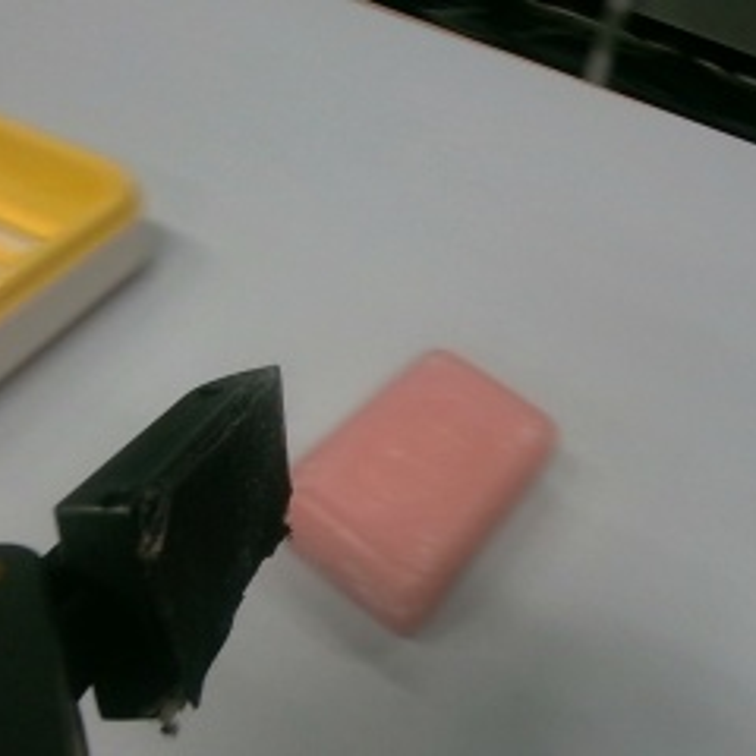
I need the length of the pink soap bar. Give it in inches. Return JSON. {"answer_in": 3.0}
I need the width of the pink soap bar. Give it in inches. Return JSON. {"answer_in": 2.0}
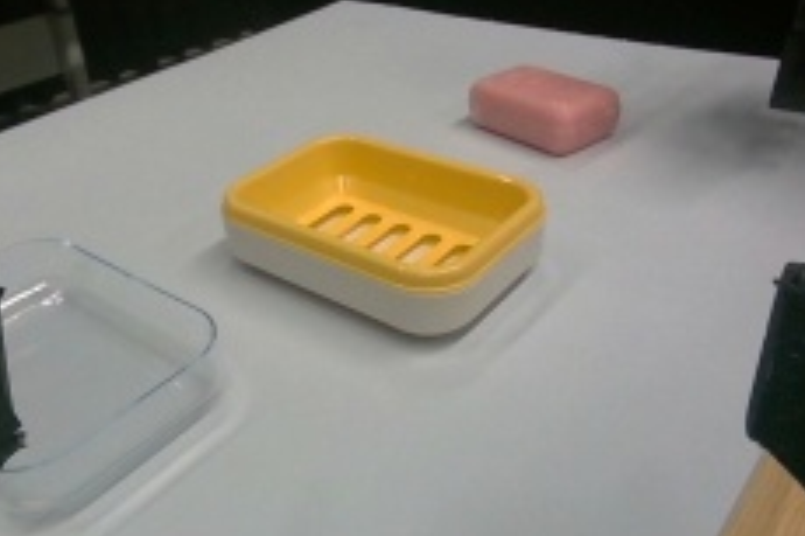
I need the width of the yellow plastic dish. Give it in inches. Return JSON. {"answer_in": 5.4}
